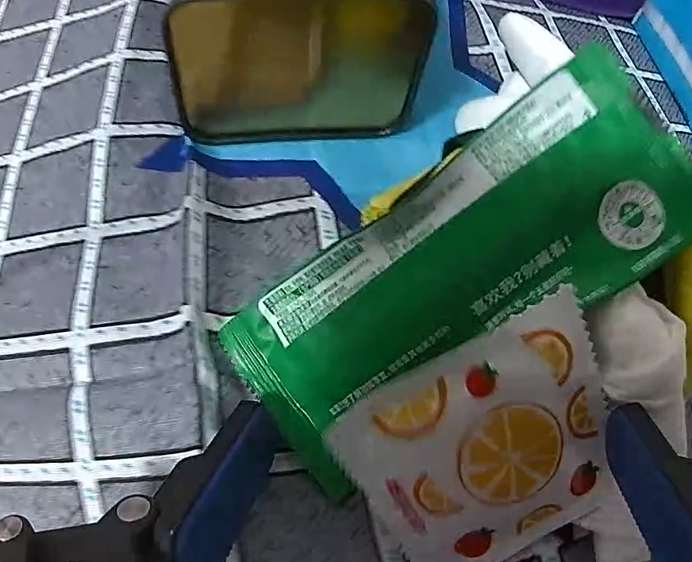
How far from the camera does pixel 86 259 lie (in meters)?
0.143

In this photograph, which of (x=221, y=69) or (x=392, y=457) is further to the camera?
(x=221, y=69)

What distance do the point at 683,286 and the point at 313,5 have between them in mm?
126

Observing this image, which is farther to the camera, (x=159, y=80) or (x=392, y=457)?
(x=159, y=80)

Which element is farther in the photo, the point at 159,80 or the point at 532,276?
the point at 159,80

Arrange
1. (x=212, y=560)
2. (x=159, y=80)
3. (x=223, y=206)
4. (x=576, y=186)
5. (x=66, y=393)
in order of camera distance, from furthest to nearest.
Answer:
(x=159, y=80), (x=223, y=206), (x=66, y=393), (x=576, y=186), (x=212, y=560)

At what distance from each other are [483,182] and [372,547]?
0.309ft

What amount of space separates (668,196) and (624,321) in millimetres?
32

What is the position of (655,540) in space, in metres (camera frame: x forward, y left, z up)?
(0.068, -0.055, -0.050)

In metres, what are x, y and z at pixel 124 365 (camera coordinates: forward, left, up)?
(0.127, 0.063, -0.023)

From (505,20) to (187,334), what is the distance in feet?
0.530

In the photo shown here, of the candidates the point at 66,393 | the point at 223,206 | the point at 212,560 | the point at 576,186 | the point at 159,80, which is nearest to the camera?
the point at 212,560

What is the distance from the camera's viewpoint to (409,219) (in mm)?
110

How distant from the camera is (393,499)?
10.6 centimetres

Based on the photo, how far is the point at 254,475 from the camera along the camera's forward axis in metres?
0.101

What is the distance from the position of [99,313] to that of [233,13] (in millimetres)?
93

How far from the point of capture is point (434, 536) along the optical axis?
0.106 meters

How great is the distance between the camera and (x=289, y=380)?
112mm

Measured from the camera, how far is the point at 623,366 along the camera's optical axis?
98 mm

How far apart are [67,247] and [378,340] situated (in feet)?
0.365

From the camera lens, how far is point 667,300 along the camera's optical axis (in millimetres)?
107

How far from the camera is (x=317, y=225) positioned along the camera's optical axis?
15.3cm

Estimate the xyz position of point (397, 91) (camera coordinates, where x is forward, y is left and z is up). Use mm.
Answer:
(154, -16, 63)
